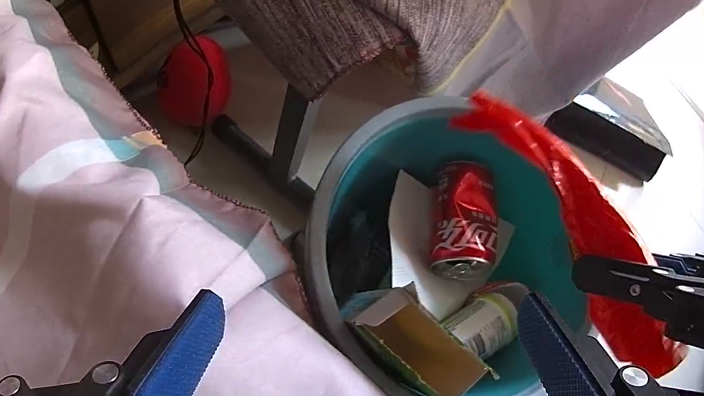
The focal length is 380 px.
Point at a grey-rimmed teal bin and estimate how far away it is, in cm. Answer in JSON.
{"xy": [318, 237], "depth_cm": 22.2}
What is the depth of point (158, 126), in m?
0.656
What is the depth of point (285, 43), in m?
0.298
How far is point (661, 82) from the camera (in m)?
1.188
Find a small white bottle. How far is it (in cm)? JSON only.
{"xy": [489, 321], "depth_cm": 29.8}
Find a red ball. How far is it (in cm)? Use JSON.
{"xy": [192, 81], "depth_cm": 57.7}
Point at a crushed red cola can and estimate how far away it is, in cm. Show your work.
Position in the image: (464, 224)
Edges: (460, 280), (470, 163)
Size in pixels = √((470 - 460)² + (280 - 163)²) = 117 px
Actual size ≈ 10.2 cm
Distance = focal length × actual size / size in pixels = 380 × 10.2 / 117 = 33.1 cm
